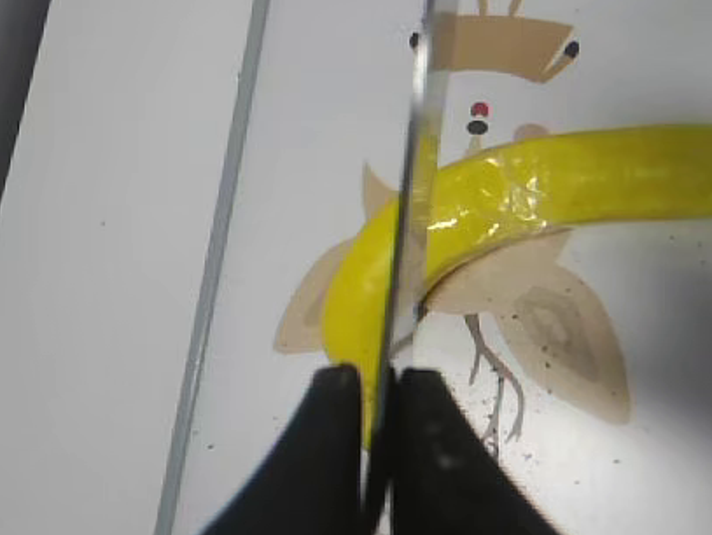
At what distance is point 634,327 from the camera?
30.5cm

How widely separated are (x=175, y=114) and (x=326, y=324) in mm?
130

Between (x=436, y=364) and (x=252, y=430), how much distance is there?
3.25 inches

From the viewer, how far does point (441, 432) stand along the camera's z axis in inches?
3.88

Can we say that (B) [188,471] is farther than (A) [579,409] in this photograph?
Yes

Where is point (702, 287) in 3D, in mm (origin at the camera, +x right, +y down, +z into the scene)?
(120, 7, 298)

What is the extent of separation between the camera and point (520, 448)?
0.316 metres

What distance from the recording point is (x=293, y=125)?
35.6 cm

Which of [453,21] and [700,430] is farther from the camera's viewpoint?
[453,21]

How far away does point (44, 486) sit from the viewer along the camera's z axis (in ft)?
1.298

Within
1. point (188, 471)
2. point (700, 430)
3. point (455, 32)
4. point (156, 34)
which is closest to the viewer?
point (700, 430)

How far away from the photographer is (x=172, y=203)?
38.1 cm

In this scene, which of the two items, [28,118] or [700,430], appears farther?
[28,118]

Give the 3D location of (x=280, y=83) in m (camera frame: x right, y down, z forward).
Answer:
(-0.032, -0.078, 0.359)

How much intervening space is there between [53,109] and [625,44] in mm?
262

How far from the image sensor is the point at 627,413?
0.999 feet

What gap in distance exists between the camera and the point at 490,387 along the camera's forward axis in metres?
0.321

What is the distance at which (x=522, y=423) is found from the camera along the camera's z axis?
317mm

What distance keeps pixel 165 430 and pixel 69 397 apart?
53 millimetres

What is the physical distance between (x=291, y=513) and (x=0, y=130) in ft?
1.385

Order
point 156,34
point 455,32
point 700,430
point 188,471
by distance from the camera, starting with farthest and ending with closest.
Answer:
point 156,34 → point 188,471 → point 455,32 → point 700,430

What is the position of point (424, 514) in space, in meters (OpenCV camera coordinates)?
(0.007, 0.024, 0.087)

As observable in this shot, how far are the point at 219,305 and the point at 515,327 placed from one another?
0.125 metres
